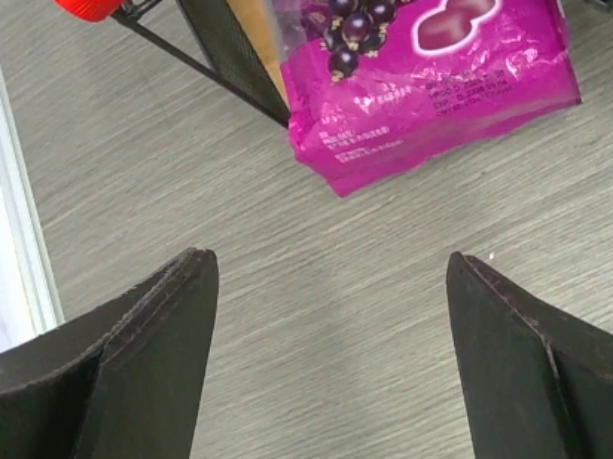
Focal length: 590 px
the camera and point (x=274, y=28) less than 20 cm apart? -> Nope.
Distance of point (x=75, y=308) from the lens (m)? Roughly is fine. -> Depth: 0.40 m.
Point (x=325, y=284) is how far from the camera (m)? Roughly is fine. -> Its depth is about 0.33 m.
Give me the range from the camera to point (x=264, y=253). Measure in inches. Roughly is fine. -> 14 in from the camera.
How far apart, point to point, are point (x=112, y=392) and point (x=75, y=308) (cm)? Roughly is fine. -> Roughly 34 cm.
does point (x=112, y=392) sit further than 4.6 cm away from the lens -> Yep.
